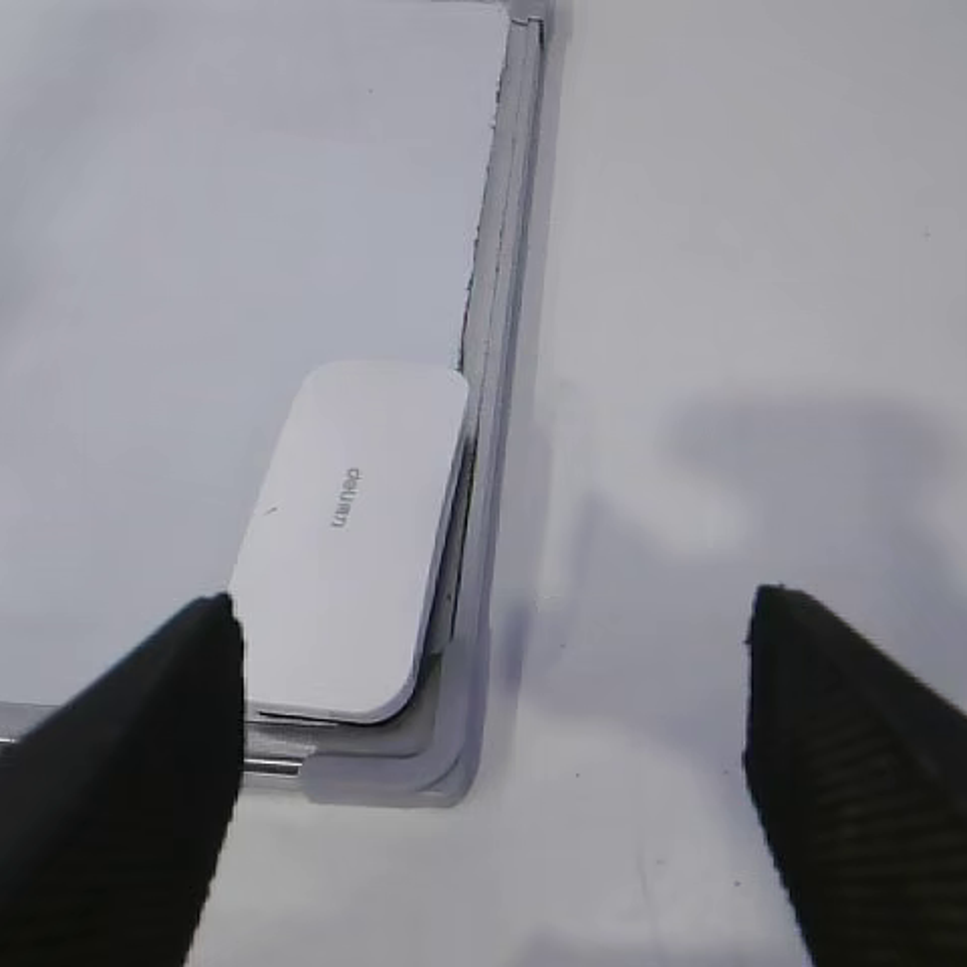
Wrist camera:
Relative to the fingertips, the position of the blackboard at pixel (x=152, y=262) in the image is higher.
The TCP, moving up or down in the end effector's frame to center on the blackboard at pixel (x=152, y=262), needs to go 34 mm down.
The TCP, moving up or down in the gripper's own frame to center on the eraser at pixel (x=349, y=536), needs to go 80 mm down.
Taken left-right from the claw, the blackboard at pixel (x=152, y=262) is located 142 mm left.
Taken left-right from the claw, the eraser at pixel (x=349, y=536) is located 41 mm left.
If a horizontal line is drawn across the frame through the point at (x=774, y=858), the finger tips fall above it.
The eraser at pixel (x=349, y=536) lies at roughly 308 mm from the camera.
